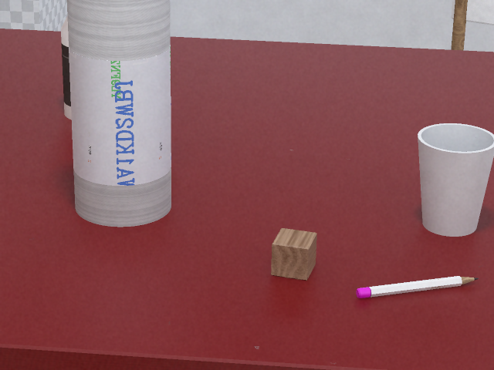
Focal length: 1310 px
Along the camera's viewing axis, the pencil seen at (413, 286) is 1.061m out.
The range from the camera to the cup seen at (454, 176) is 1.127m.
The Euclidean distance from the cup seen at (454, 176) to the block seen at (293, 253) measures 0.163m.
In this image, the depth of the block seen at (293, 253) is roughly 1.071m.
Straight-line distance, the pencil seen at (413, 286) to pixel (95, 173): 0.296m.
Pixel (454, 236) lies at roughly 1.158m from the camera.
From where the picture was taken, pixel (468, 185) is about 1.132m away.
